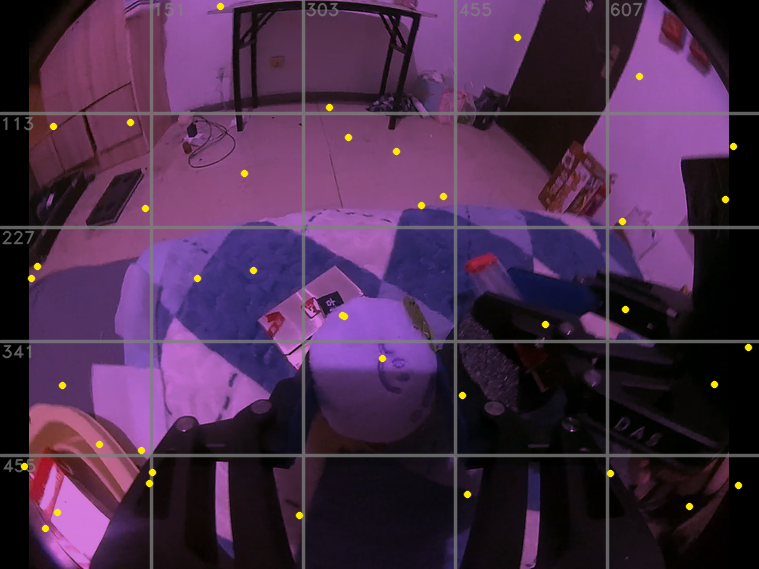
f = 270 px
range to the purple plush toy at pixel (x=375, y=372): 10.3 centimeters
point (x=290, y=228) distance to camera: 19.0 centimeters
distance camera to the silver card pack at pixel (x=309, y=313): 14.8 centimeters
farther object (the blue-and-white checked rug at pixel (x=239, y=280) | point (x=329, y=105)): Point (x=329, y=105)
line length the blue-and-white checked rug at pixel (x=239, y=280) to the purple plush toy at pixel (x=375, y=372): 11.6 centimeters
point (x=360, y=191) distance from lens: 104.4 centimeters
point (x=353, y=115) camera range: 143.3 centimeters
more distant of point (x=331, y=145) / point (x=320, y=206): Point (x=331, y=145)
